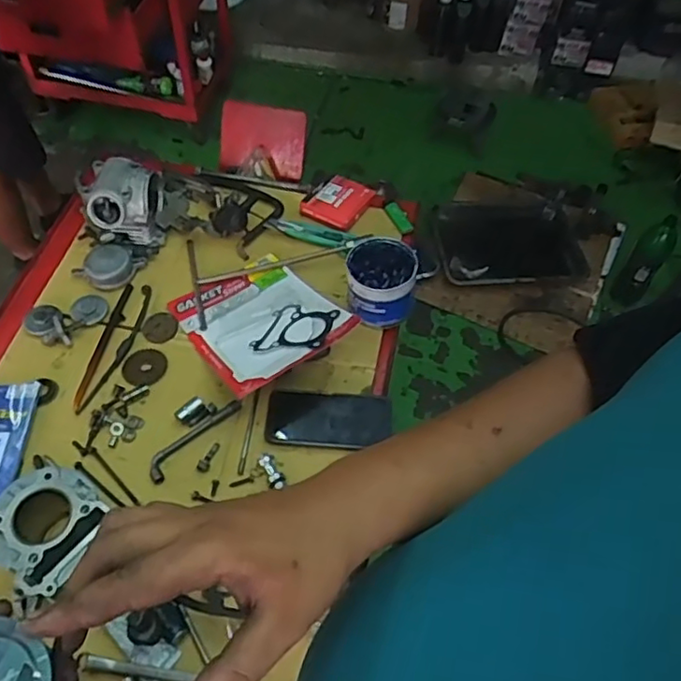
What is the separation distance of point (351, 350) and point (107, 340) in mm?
362

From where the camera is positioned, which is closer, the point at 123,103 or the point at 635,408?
the point at 635,408

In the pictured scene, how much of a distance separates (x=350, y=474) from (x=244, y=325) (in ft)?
1.90

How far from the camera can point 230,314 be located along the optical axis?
0.95m

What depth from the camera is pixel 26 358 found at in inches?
35.42

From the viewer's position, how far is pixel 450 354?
176.7cm

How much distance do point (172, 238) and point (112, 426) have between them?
34.4cm

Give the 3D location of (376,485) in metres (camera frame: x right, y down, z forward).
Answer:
(0.021, 0.084, 0.365)

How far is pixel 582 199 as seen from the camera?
6.911 feet

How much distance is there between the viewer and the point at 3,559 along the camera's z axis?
0.66 meters

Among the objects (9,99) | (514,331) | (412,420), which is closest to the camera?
(9,99)

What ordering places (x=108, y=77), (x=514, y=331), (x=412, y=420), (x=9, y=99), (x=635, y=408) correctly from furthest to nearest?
(x=108, y=77), (x=514, y=331), (x=412, y=420), (x=9, y=99), (x=635, y=408)

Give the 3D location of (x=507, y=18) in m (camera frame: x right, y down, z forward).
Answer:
(0.643, -1.241, 2.416)

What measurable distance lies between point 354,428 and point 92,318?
42.8 centimetres

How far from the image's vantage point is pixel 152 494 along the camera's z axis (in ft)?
2.59

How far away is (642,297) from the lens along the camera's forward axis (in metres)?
1.87

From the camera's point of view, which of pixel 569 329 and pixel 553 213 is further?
pixel 553 213

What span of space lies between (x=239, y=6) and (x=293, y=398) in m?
2.24

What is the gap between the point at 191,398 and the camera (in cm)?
85.7

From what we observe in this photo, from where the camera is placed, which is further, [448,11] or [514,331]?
[448,11]

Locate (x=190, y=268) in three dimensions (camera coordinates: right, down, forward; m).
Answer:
(-0.243, -0.117, 1.015)

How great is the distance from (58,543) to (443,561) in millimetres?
516

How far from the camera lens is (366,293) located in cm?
89.6
